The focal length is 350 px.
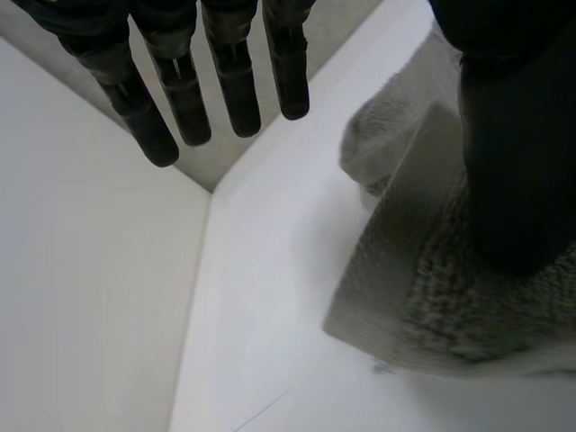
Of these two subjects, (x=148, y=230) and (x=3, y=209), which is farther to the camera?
(x=148, y=230)

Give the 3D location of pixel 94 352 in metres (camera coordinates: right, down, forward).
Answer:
(-0.168, 0.116, 0.304)

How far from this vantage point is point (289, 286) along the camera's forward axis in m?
0.276

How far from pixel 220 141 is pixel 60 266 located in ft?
1.306

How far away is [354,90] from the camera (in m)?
0.426

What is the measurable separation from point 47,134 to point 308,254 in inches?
16.16

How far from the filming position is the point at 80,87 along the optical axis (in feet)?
1.978

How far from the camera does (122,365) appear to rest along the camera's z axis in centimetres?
31.3

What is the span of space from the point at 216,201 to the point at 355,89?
325 millimetres

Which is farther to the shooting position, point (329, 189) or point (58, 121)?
point (58, 121)

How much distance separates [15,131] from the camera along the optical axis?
0.428 m

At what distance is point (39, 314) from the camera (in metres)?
0.294

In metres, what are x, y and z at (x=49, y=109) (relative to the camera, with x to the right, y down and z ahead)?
(-0.348, -0.160, 0.509)

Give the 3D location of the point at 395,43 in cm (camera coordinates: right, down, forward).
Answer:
(12.5, -20.7, 41.3)

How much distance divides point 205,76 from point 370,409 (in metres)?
0.596

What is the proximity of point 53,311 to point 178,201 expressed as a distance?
12.26 inches

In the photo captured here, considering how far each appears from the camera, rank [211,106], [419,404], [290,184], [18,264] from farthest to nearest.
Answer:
[211,106] → [290,184] → [18,264] → [419,404]

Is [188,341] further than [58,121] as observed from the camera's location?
No

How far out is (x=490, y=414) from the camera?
0.403ft

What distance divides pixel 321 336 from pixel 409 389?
70mm

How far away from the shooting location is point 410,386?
0.493 feet

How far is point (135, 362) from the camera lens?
0.324 m

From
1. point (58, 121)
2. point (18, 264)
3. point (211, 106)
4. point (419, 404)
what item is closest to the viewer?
point (419, 404)
